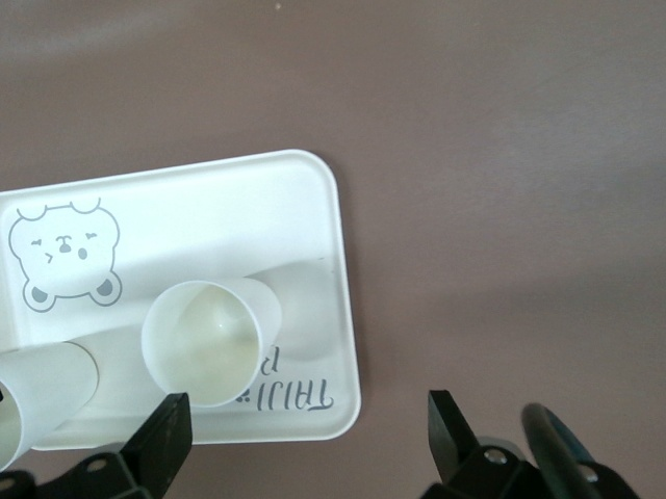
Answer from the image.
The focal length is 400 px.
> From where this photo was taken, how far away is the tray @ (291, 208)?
306 mm
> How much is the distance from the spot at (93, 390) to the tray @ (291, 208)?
231 mm
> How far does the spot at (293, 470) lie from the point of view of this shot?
324 mm
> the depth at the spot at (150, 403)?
336 mm
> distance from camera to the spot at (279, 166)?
304 mm
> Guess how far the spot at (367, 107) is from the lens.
297 mm
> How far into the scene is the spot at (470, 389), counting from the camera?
301 mm
